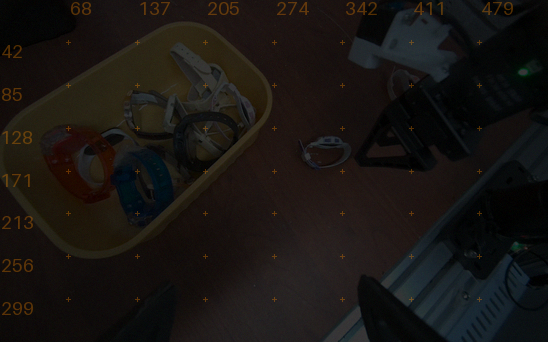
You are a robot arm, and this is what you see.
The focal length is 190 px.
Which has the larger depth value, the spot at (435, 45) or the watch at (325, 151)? The watch at (325, 151).
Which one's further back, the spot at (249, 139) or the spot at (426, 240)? The spot at (426, 240).
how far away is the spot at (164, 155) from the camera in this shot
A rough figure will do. 0.23 meters.
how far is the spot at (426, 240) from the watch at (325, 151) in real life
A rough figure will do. 0.18 meters.
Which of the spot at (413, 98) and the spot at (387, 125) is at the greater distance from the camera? The spot at (387, 125).
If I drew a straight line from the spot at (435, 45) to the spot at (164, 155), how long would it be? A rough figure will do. 0.29 meters.
